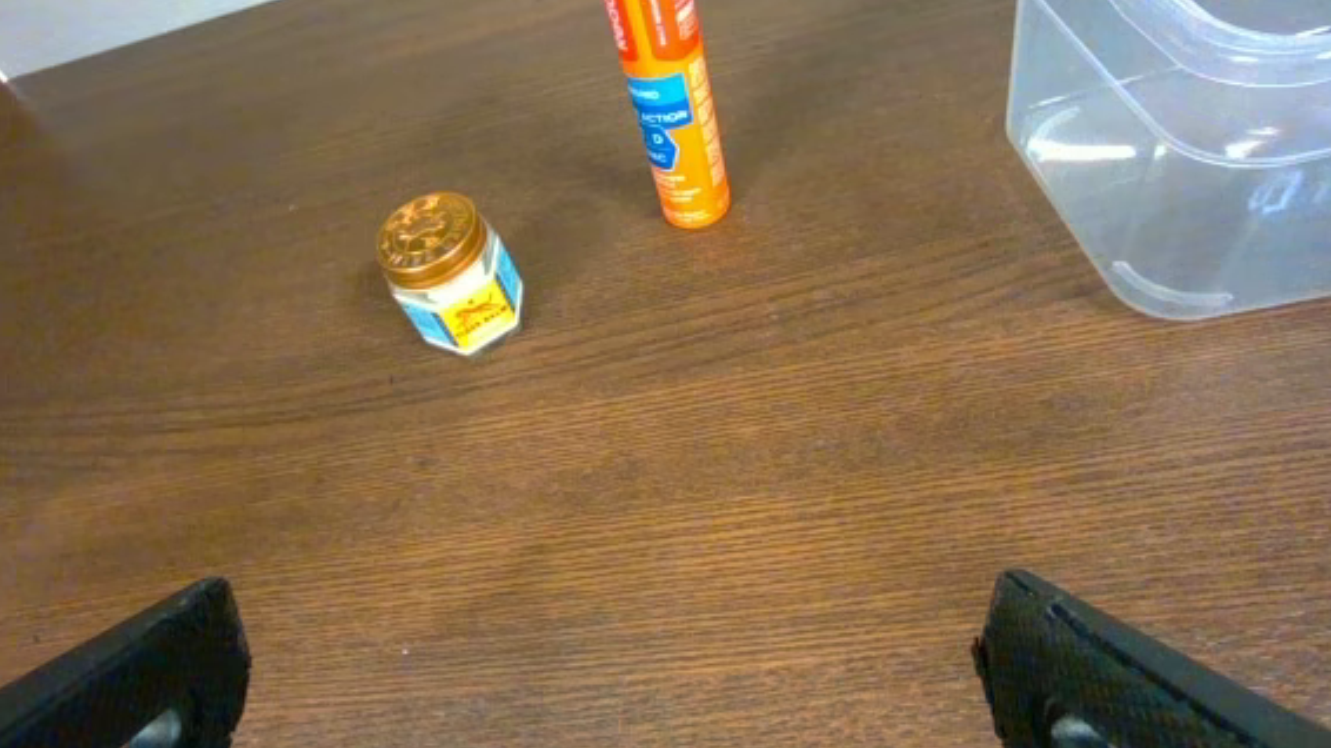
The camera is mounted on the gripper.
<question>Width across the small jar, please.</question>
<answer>0.042 m</answer>
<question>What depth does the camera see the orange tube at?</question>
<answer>0.236 m</answer>
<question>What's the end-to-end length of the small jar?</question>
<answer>0.059 m</answer>
